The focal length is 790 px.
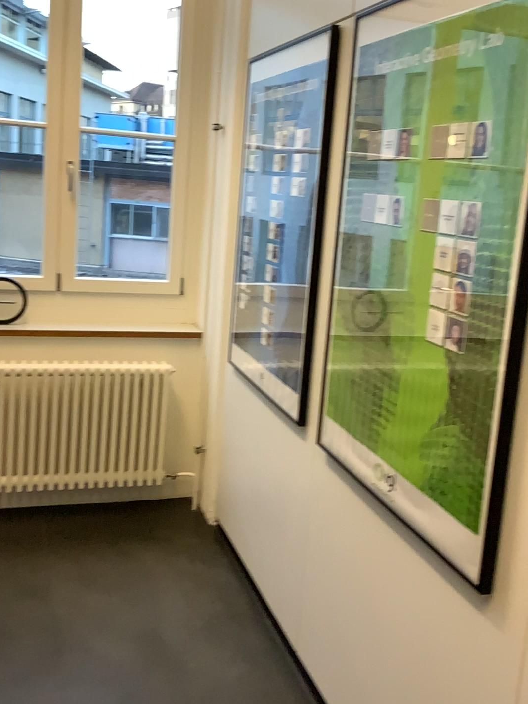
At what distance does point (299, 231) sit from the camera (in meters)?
2.75

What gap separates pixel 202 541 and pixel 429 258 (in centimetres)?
218

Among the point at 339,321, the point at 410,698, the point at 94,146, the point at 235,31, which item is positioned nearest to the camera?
the point at 410,698

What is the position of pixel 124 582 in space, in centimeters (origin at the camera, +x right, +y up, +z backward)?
(-56, -91, -323)

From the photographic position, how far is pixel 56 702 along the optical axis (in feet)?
8.23

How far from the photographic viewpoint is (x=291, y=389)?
2.83 m

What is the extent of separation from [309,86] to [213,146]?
3.74 feet

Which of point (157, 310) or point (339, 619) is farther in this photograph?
point (157, 310)

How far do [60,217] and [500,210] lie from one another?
267cm

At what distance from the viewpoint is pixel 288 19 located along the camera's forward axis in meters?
2.92

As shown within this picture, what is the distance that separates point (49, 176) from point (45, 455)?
52.1 inches

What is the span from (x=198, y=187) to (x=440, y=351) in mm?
2290

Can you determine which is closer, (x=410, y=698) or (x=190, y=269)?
(x=410, y=698)

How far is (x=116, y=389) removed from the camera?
3.79 metres

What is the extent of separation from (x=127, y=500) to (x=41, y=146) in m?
1.77

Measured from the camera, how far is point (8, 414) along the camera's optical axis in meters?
3.68

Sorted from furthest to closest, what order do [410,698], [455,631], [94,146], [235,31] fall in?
[94,146] > [235,31] > [410,698] > [455,631]

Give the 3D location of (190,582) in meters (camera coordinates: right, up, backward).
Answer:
(-0.29, -0.93, -3.27)

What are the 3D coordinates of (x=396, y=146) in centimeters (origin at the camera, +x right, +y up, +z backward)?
(35, 54, -205)

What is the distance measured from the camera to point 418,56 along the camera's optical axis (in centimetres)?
193

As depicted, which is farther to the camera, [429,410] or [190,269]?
[190,269]

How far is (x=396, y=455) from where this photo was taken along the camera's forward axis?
2034mm

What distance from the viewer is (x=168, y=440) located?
3.96 metres
